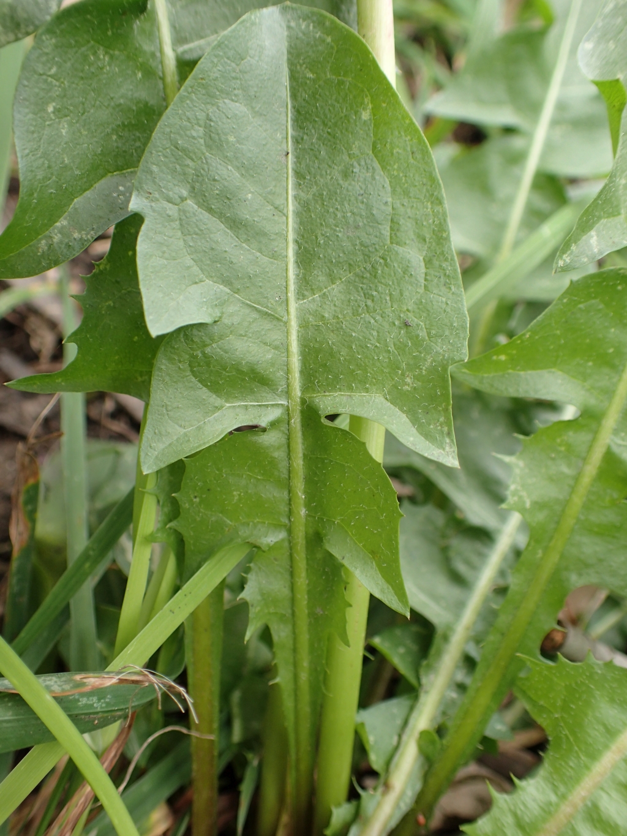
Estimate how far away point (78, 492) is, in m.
0.20
